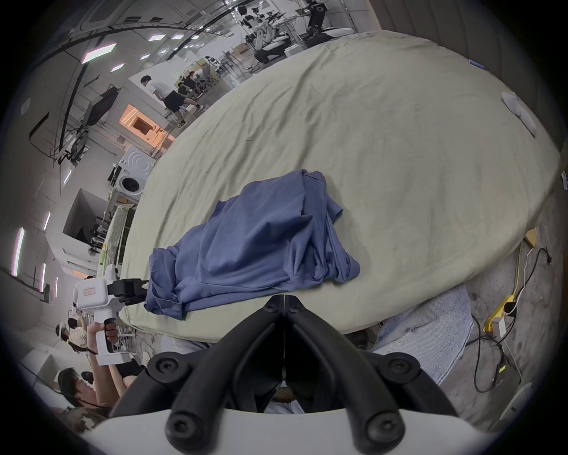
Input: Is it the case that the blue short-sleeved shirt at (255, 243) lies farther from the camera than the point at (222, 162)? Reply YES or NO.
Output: NO.
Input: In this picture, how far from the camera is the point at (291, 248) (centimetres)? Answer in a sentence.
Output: The point at (291, 248) is at a depth of 16.1 cm.
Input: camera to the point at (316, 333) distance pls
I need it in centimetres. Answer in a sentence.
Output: The point at (316, 333) has a depth from the camera of 6.6 cm.
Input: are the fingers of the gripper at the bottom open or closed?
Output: they look closed, with the tips together.
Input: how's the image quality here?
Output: it's evenly lit and fairly clear, with strong fisheye distortion and dark corners.
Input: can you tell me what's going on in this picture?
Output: a black gripper is in front of a bed with a pale green sheet and a crumpled blue piece of clothing on it, in a big room with people and equipment in the background.
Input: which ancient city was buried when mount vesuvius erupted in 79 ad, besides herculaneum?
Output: pompeii
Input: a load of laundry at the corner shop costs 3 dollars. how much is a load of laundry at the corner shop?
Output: 3 dollars
